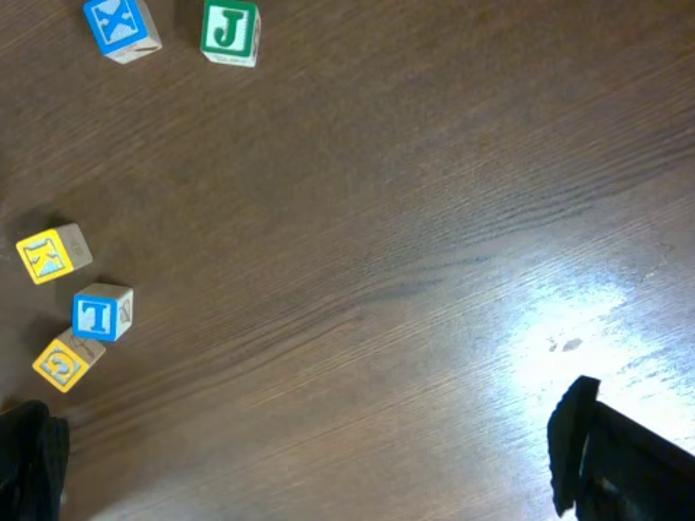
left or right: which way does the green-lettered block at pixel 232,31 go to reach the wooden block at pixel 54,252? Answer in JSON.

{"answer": "left"}

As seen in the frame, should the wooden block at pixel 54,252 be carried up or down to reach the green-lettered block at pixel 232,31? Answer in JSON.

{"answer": "up"}

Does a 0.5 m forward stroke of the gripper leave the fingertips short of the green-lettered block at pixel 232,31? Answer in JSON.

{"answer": false}

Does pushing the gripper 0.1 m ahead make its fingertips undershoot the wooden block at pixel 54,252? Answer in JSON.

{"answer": true}

